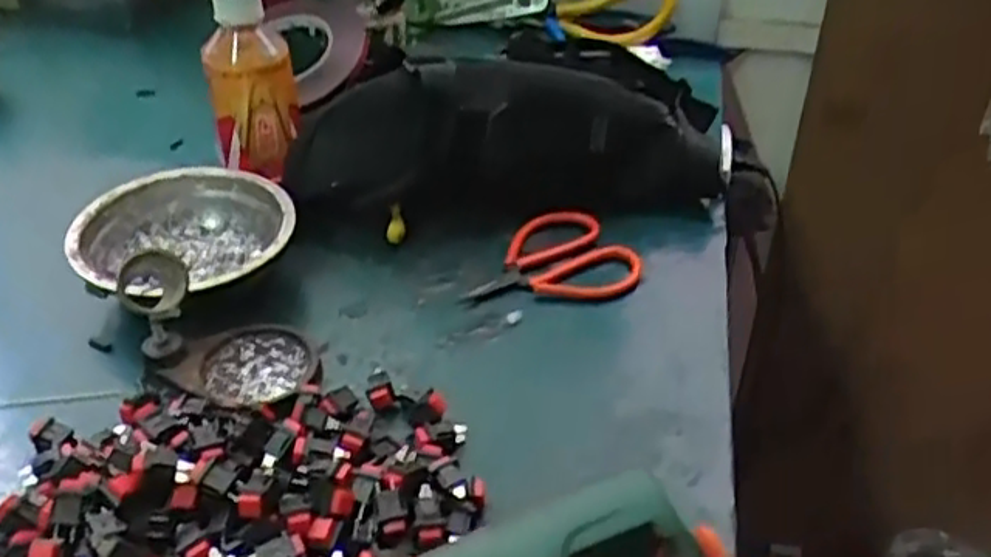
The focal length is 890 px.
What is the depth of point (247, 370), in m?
0.468
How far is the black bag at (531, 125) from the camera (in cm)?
58.8
